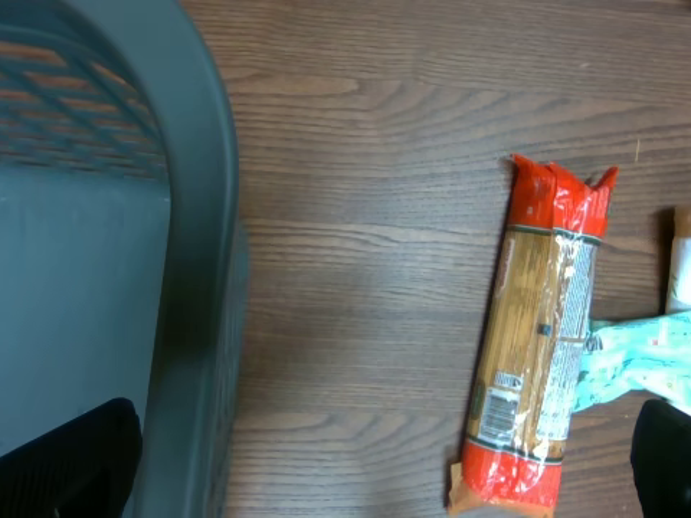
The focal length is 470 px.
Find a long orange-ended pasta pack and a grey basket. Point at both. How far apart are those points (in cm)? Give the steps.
Long orange-ended pasta pack: pixel (507, 474), depth: about 37.6 cm
Grey basket: pixel (84, 259), depth: about 36.2 cm
Gap in the image plane: about 37.6 cm
Depth gap = 37.6 - 36.2 = 1.4 cm
Total distance = sqrt(gap in the image plane^2 + depth gap^2) = sqrt(37.6^2 + 1.4^2) = 37.6 cm
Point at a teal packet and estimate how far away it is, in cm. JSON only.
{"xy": [651, 353], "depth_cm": 38.8}
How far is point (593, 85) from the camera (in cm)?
41.2
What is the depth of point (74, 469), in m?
0.077
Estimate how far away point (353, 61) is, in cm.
39.4
